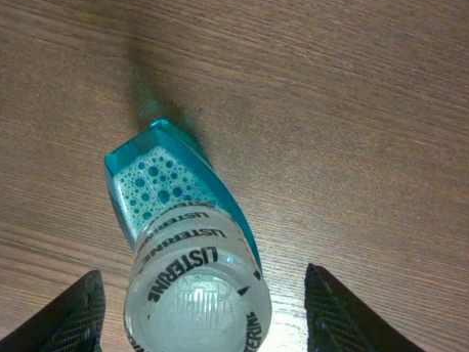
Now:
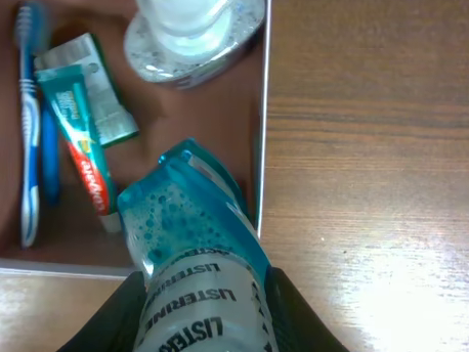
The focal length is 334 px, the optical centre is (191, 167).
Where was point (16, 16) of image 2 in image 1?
out of view
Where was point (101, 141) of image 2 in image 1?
out of view
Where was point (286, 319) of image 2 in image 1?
on the gripper
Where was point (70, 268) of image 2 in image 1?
out of view
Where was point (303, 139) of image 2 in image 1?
[29, 273]
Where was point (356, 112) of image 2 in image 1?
[92, 258]
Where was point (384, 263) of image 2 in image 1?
out of view
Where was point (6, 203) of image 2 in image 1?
out of view
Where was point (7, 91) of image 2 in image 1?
out of view
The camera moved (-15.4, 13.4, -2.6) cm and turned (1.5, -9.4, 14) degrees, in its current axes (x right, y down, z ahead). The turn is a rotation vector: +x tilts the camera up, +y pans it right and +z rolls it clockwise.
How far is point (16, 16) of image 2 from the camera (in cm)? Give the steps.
In image 1: out of view, so can't triangulate
Depth by eye: about 25.3 cm
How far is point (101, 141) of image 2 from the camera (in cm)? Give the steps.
In image 1: out of view, so can't triangulate
Depth by eye: about 27.1 cm
